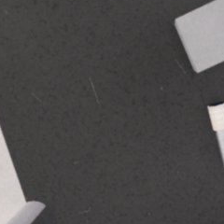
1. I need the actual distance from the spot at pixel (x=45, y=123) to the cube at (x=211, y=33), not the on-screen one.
It's about 14.3 cm.
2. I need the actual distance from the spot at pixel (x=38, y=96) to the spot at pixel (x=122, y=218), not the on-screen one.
It's about 11.7 cm.
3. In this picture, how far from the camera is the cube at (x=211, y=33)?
I'd say 20.5 cm.
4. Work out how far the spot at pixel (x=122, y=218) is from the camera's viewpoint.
Close to 27.5 cm.
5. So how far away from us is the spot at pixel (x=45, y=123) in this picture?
I'd say 27.2 cm.
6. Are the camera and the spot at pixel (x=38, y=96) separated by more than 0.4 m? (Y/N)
N
